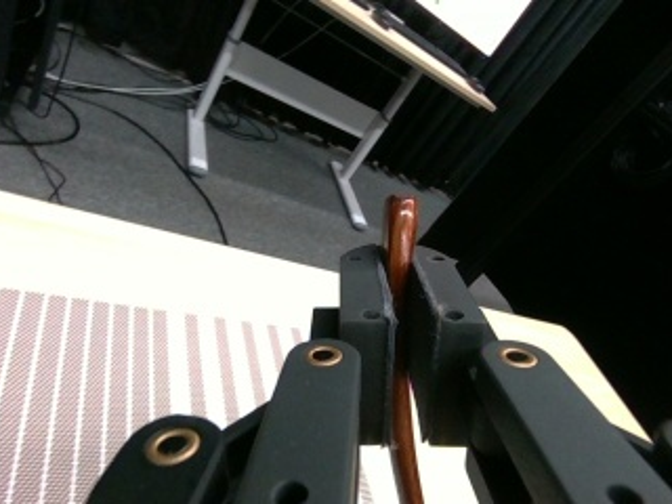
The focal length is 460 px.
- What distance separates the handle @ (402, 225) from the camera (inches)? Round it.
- 4 inches.
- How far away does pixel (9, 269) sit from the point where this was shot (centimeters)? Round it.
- 30 centimeters.
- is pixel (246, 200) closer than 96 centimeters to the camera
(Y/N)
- N.
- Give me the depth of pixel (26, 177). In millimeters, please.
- 1261 millimeters.
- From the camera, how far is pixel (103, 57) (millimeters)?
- 1940 millimeters.
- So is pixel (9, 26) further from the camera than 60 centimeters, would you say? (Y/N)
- Y.
